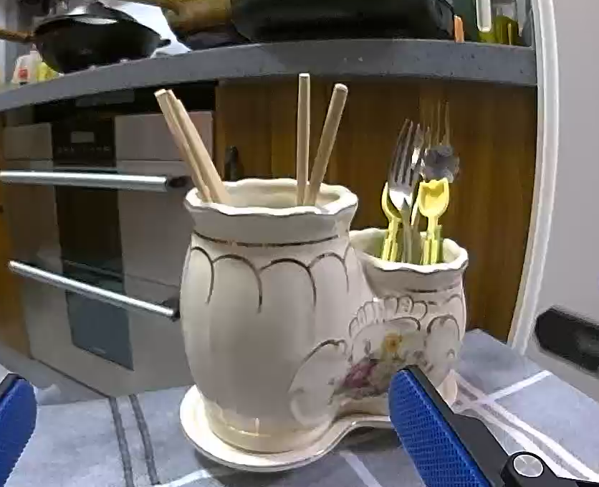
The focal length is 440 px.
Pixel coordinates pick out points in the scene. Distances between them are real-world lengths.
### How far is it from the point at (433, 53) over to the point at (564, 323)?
0.387 metres

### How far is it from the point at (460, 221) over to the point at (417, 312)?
0.319 metres

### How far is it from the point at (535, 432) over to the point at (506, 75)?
0.356 metres

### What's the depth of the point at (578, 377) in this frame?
0.352 metres

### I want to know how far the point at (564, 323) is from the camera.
0.152 metres

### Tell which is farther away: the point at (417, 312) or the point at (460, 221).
the point at (460, 221)

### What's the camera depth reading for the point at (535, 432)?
0.261 metres

